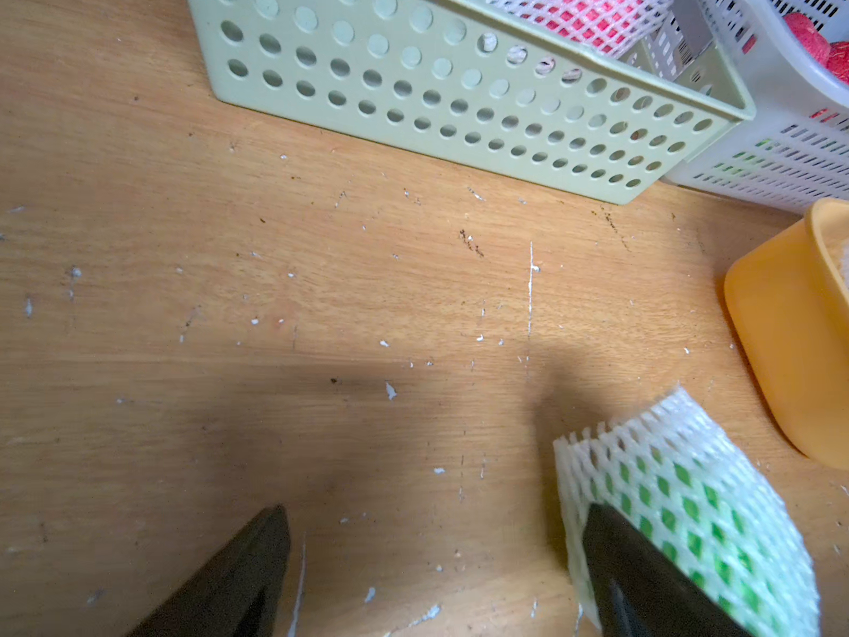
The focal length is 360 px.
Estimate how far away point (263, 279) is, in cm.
15.9
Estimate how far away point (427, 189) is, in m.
0.208
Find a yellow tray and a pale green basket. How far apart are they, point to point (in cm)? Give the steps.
Yellow tray: at (843, 410), depth ≈ 19.7 cm
Pale green basket: at (408, 74), depth ≈ 16.4 cm
Gap across the image ≈ 28.3 cm
Depth gap = 19.7 − 16.4 = 3.3 cm
Distance = √(gap across the image² + depth gap²) = √(28.3² + 3.3²) = 28.5 cm
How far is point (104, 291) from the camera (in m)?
0.137
